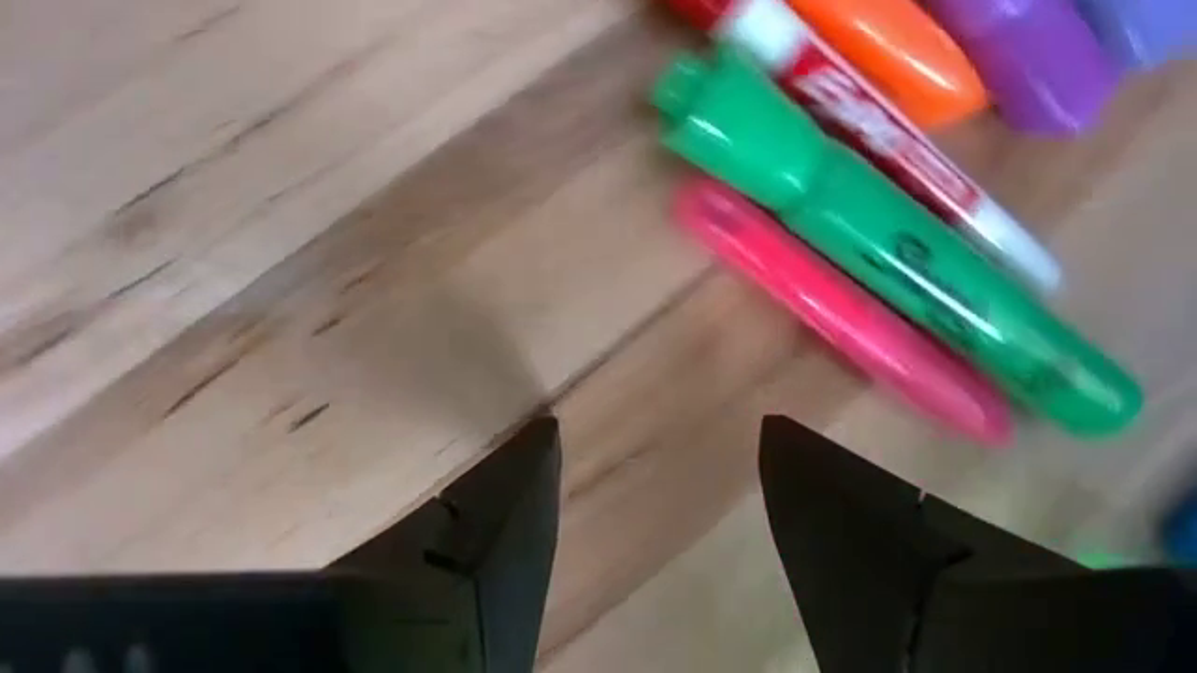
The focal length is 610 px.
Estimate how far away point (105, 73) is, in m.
0.080
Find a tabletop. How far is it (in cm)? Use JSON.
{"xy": [262, 223], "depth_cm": 8.8}
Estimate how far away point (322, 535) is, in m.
0.098
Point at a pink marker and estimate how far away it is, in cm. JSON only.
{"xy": [842, 320], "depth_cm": 11.0}
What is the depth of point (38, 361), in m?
0.083
